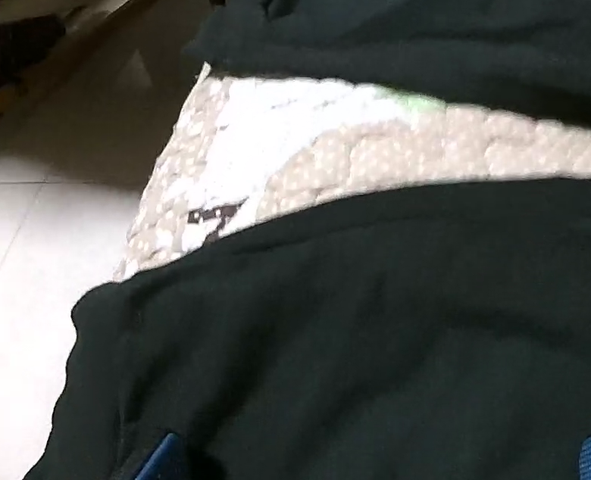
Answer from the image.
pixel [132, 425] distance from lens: 5.1 in
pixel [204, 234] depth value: 6.6 in
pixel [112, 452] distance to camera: 5.0 in
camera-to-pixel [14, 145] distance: 33.0 in
